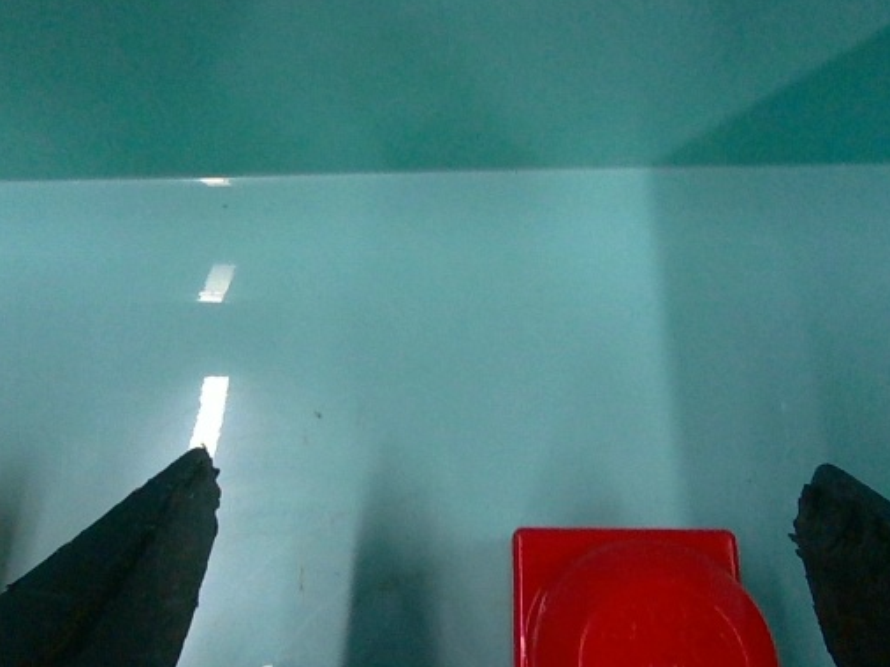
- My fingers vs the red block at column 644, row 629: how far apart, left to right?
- I'd say 1.4 cm to the right.
